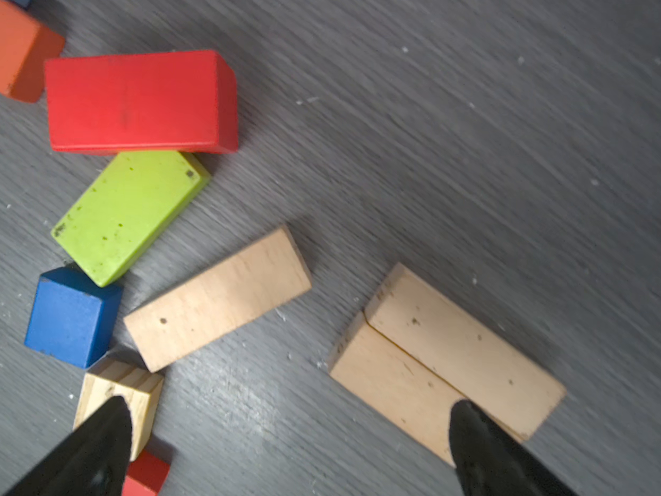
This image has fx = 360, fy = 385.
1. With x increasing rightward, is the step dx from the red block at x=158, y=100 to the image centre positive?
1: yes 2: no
1
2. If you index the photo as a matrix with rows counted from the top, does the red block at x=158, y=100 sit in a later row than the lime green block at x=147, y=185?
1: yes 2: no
2
